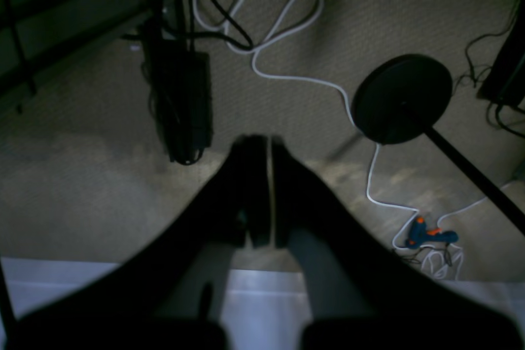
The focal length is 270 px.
If someone blew on the round dark disc from the side facing away from the middle of the photo, which way would it drift in the image, left or right?
Answer: left
If both were the same real size, which would look bigger in the photo: the round dark disc or the blue-orange glue gun?
Answer: the round dark disc
Relative to the blue-orange glue gun, does the round dark disc belong to the background or the foreground of the shot?
Answer: the foreground
